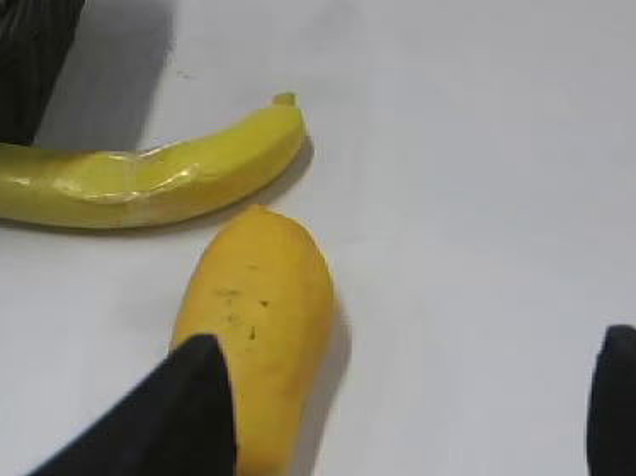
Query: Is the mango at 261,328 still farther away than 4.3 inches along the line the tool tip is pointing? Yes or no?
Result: yes
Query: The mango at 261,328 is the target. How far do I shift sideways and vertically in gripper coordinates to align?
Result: 5.6 centimeters to the left, 9.3 centimeters down
